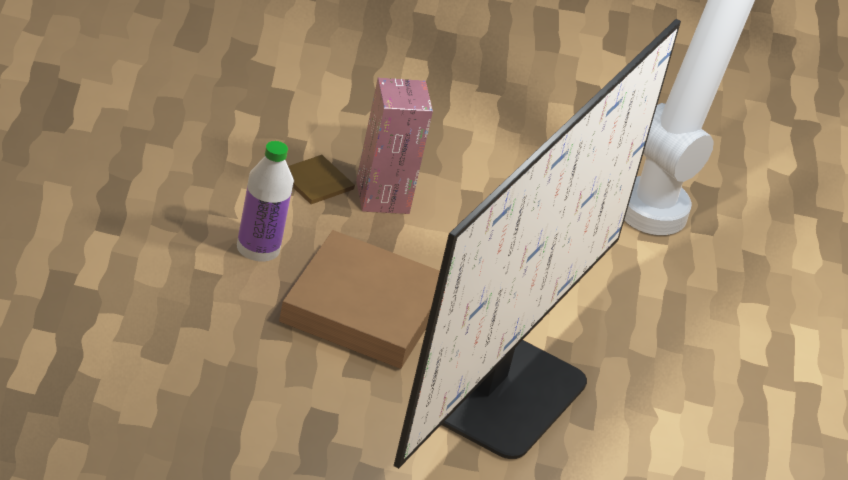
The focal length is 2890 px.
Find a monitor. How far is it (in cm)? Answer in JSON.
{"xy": [530, 271], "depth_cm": 370.7}
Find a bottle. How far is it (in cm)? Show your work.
Position in the image: (266, 205)
Edges: (245, 196), (288, 205)
Apparent span = √((288 − 245)² + (205 − 196)²) = 44 px
Physical span ≈ 6.0 cm
Distance = focal length × physical span / apparent span = 2890 × 6.0 / 44 = 394.1 cm
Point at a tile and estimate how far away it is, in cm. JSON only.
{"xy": [318, 179], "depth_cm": 414.3}
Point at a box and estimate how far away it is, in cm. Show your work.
Position in the image: (394, 145)
Edges: (380, 211), (408, 80)
Apparent span = √((408 − 380)² + (211 − 80)²) = 134 px
Physical span ≈ 19.8 cm
Distance = focal length × physical span / apparent span = 2890 × 19.8 / 134 = 427.0 cm
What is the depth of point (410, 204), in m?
4.12
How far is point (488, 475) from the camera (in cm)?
373.4
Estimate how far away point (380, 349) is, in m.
3.86
